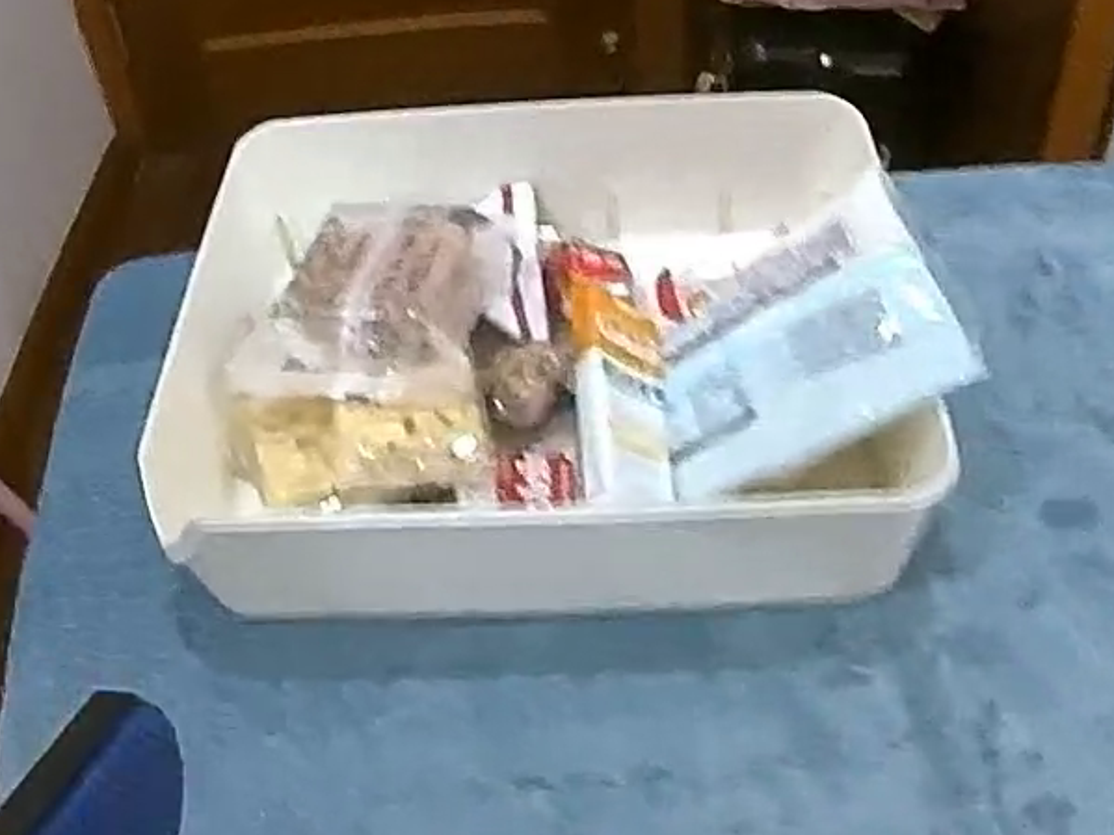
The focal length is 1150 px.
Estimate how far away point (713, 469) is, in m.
0.455
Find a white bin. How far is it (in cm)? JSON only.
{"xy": [659, 173], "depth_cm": 58.4}
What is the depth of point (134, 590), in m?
0.476
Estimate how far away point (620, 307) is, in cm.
48.4
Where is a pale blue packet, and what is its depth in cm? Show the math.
Position in the image: (865, 341)
Opposite edges: (668, 426), (950, 311)
Span in the image = sqrt((950 - 668)^2 + (426 - 311)^2) = 305 px
Actual span: about 12.4 cm
Distance from the camera = focal length * actual span / span in the image = 1150 * 12.4 / 305 = 46.8 cm
